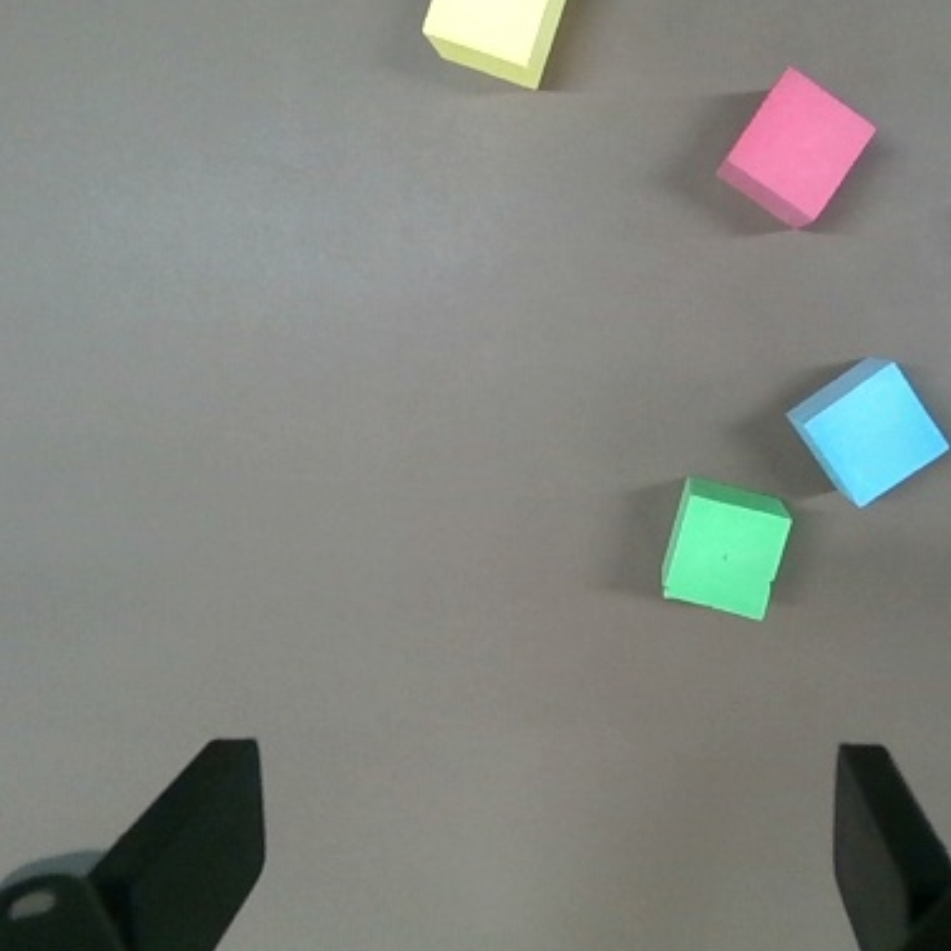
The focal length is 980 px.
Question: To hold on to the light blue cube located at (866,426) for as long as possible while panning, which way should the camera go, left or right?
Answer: Right.

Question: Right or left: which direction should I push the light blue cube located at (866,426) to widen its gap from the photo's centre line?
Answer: Right.

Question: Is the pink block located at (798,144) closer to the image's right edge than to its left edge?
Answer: Yes.

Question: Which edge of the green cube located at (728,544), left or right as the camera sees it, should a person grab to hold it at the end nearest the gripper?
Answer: Left.

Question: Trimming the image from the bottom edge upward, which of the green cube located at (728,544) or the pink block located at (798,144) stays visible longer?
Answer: The pink block.

